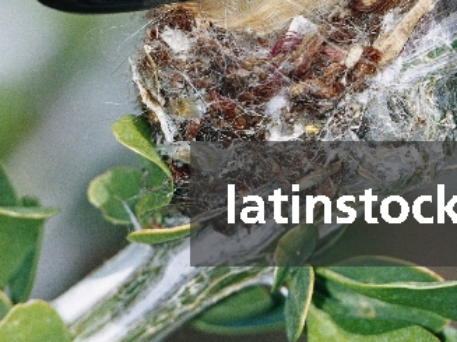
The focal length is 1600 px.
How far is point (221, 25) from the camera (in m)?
0.205
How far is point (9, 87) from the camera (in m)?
0.226
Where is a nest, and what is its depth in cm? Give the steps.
Pixel: (292, 76)
Endpoints: (136, 84), (454, 90)
Span in pixels = √((454 - 136)² + (90 - 84)²) = 318 px
Actual span ≈ 3.7 cm
Depth = focal length · actual span / span in pixels = 1600 · 3.7 / 318 = 18.6 cm
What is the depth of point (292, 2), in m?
0.202
